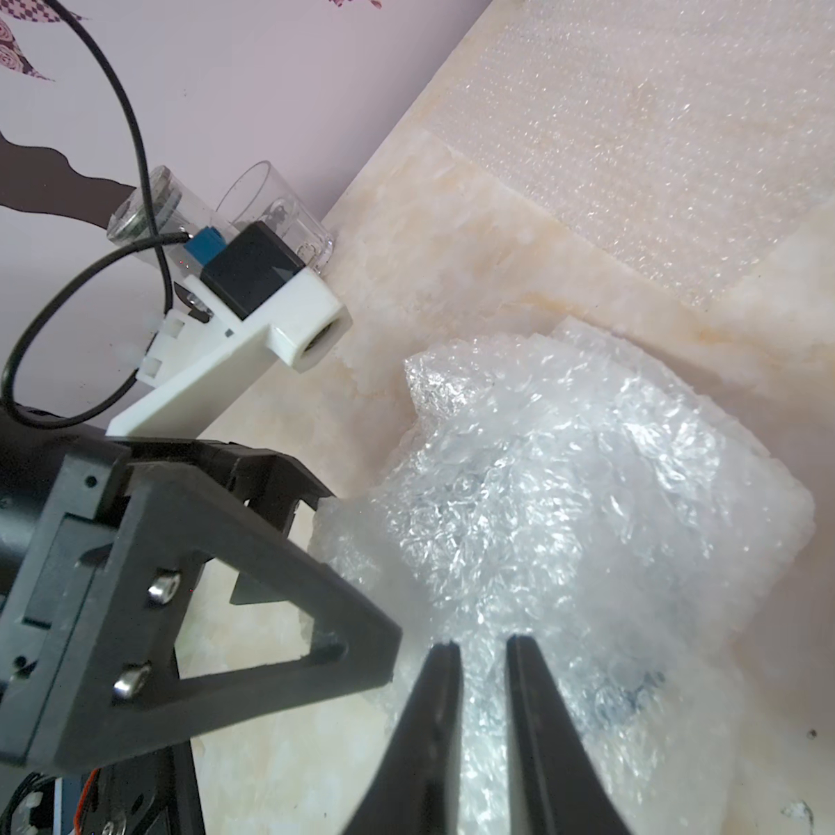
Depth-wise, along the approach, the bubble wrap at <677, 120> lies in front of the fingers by 11.8 in.
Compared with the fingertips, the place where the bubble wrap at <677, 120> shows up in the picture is higher.
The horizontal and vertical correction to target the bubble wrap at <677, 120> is 5.0 in right and 4.2 in up.
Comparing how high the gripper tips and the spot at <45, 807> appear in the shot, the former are higher.
